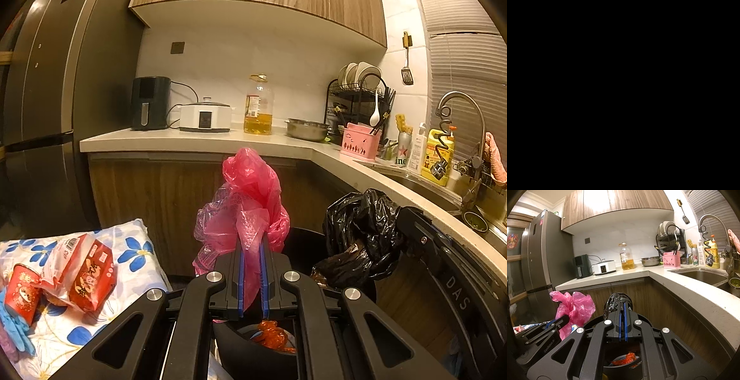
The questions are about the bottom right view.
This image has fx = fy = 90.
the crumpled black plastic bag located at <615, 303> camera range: 14 cm
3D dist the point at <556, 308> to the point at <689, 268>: 133 cm
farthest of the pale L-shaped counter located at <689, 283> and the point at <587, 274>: The point at <587, 274>
